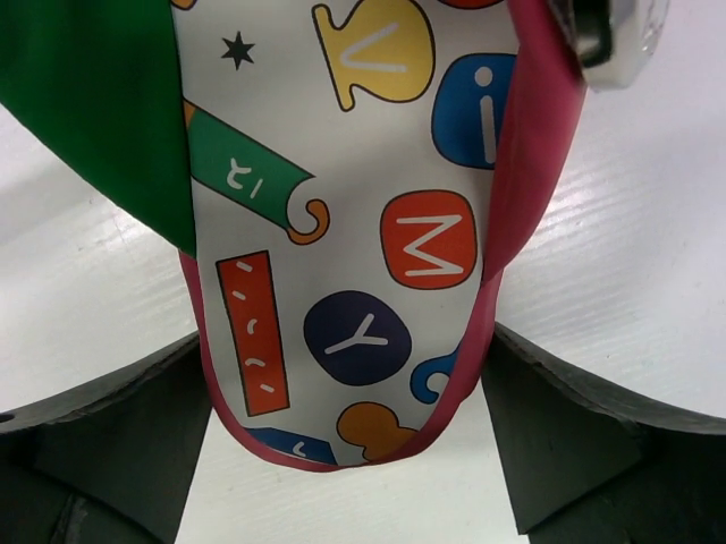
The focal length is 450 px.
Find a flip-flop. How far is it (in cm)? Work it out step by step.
Position in the image: (361, 223)
Edges: (196, 235), (529, 235)
Apparent span = 529 - 196 = 333 px
Real span: about 7.4 cm
Distance = focal length * real span / apparent span = 450 * 7.4 / 333 = 10.0 cm
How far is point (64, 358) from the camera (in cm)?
15.5
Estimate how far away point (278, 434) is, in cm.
12.2
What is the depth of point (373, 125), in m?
0.092
